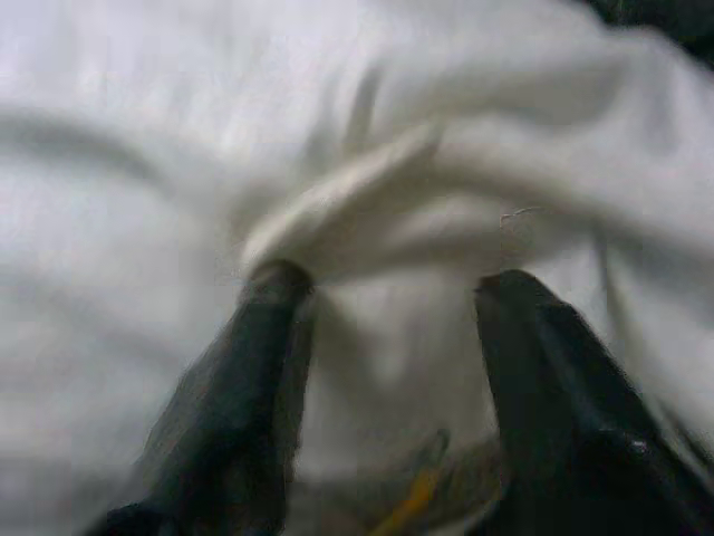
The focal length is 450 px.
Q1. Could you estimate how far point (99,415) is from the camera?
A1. 98 millimeters

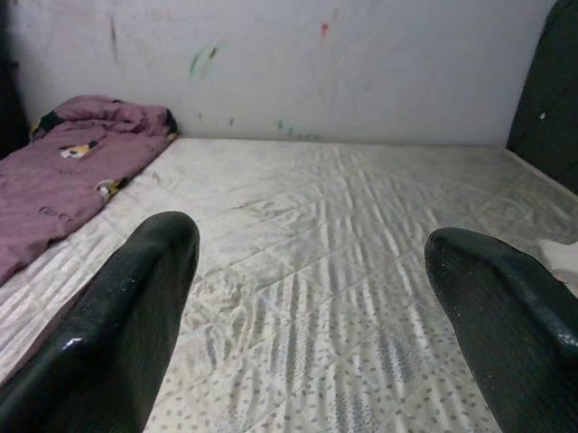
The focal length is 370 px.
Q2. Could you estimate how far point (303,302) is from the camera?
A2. 615 millimeters

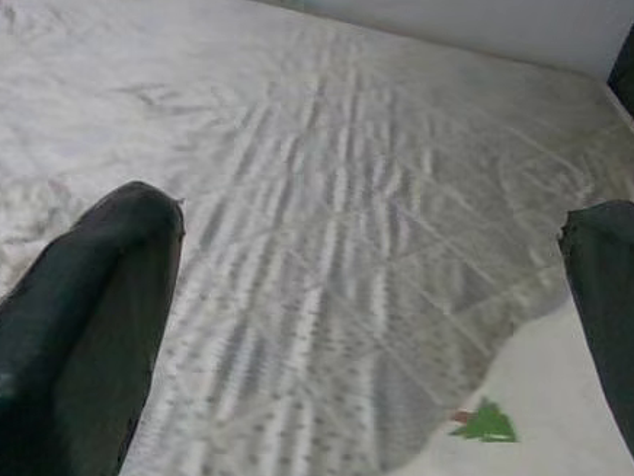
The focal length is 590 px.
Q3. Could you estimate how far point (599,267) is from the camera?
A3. 91 millimeters

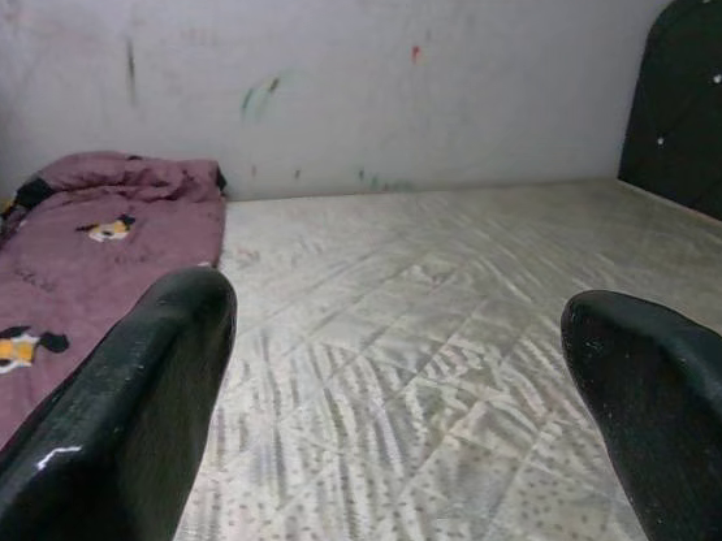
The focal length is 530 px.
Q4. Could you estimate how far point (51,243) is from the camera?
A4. 1066 millimeters

